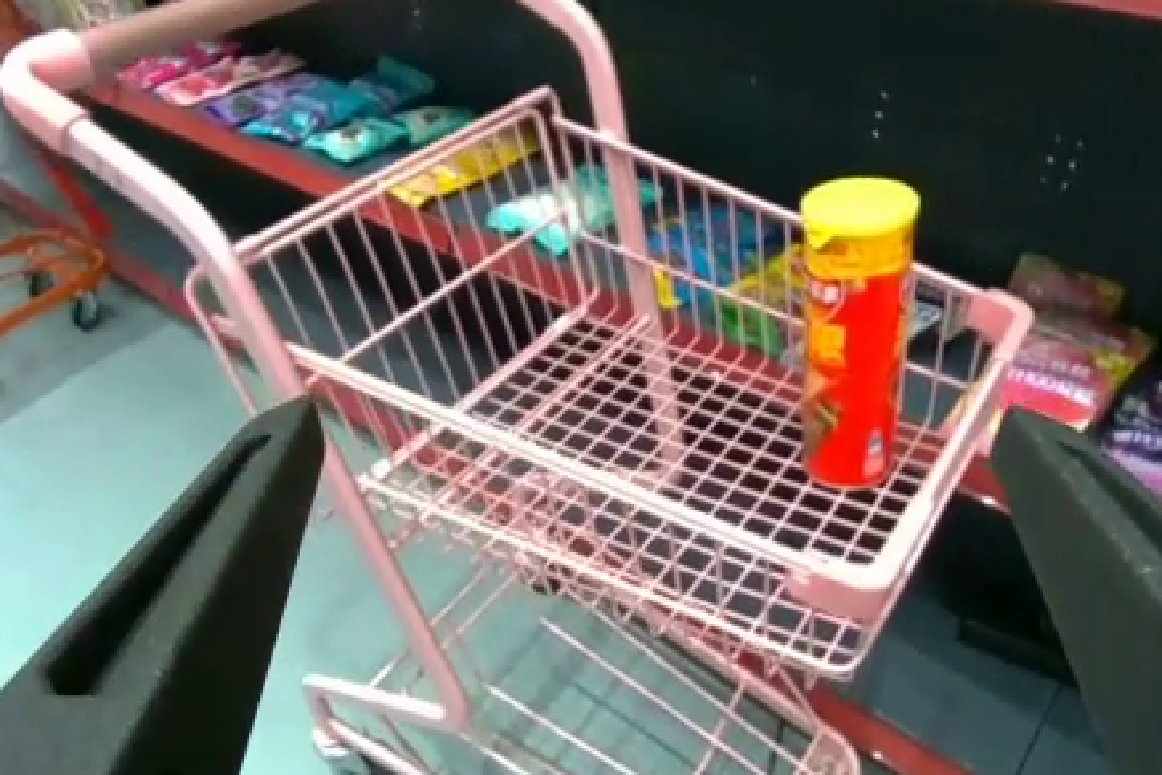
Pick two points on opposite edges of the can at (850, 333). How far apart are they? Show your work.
Physical size: about 6.2 cm
Edges: (805, 333), (905, 333)
Size in pixels = 905 - 805 = 100 px
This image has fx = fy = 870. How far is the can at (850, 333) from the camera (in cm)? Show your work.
Depth = focal length * physical size / size in pixels = 870 * 6.2 / 100 = 53.9 cm
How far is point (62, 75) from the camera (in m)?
0.500
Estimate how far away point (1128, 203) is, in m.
0.861
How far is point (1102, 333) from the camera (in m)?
0.891
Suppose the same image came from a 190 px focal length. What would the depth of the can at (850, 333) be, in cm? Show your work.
Depth = focal length * physical size / size in pixels = 190 * 6.2 / 100 = 11.8 cm
